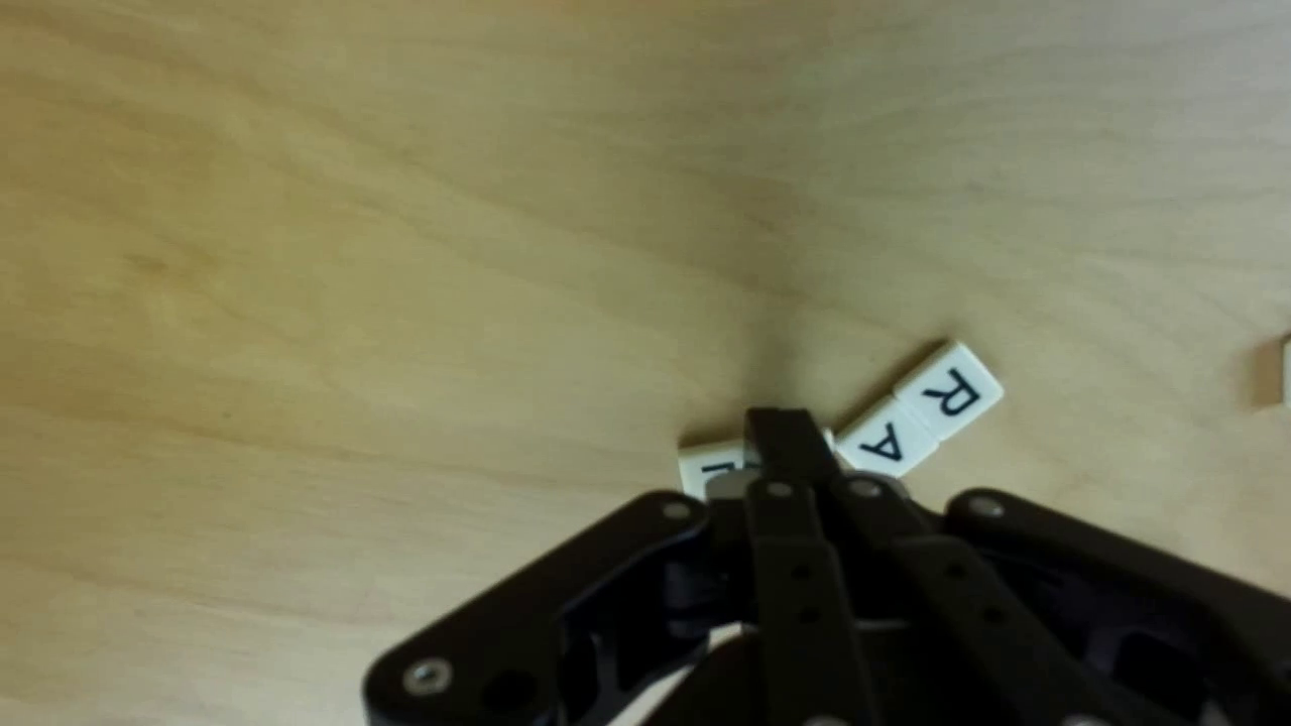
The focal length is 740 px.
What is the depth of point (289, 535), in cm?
18.8
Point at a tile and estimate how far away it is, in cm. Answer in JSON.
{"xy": [952, 389], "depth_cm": 17.1}
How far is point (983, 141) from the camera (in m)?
0.150
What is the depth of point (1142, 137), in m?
0.150
